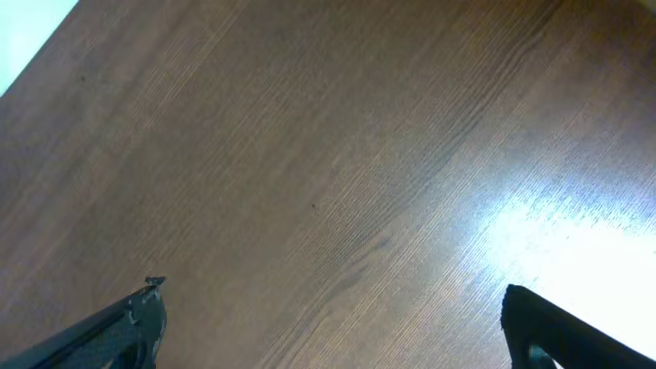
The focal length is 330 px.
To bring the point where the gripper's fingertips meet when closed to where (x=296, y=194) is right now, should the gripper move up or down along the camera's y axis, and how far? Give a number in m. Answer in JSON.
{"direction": "up", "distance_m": 0.023}

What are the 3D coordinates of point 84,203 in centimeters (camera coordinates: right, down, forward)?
(-25.8, 2.2, 35.3)

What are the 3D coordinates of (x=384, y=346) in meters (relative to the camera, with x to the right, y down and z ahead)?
(0.063, 0.173, 0.350)

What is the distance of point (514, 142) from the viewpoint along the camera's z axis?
1.162ft

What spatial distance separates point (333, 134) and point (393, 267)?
15.4 cm

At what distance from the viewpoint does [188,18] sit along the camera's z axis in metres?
0.36

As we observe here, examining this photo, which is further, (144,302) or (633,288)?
(633,288)

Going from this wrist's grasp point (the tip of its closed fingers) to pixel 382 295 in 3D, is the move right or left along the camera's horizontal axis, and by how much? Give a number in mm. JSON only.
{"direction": "right", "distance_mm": 61}

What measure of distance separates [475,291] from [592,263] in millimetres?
130

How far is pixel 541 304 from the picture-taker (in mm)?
79

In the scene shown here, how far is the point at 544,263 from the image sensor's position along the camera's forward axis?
0.35 m

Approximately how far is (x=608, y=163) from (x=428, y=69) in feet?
0.71

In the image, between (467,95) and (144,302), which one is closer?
(144,302)

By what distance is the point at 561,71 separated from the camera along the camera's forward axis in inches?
14.02

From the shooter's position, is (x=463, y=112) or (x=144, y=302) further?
(x=463, y=112)

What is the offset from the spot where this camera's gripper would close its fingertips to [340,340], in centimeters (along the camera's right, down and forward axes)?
(1.7, 13.1, 25.5)

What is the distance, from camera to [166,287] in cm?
35.1

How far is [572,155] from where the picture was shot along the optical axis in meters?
0.35

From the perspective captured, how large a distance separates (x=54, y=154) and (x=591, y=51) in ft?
1.94

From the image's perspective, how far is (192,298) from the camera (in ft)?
1.15

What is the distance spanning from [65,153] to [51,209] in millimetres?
62

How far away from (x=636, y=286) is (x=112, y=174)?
0.57 metres

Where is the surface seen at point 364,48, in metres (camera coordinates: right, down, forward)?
(0.042, -0.145, 0.357)

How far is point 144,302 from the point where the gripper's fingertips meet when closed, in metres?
0.05

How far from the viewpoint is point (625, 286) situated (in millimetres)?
352
